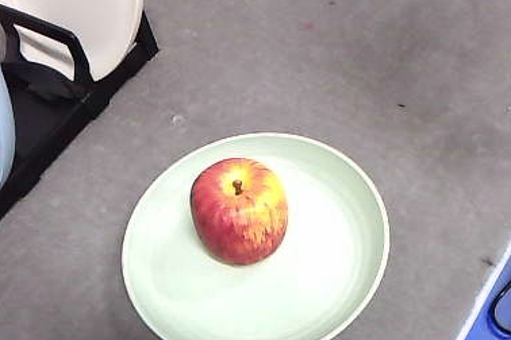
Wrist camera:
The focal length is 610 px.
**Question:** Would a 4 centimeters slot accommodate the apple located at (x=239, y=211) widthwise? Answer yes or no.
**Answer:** no

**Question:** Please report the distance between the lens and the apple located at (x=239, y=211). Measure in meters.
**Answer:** 0.426 meters.

